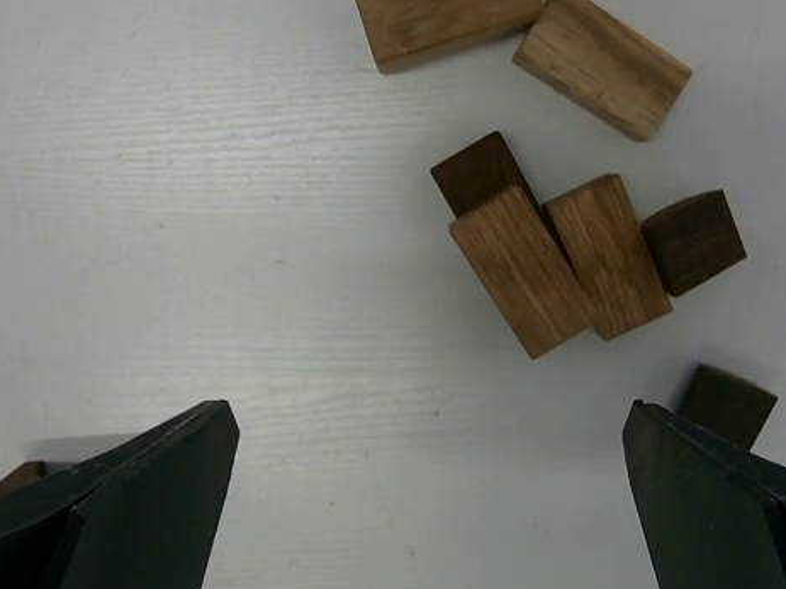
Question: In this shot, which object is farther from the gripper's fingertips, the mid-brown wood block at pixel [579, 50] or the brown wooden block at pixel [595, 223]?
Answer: the mid-brown wood block

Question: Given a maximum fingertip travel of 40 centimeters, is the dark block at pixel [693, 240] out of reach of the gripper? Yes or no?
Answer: no

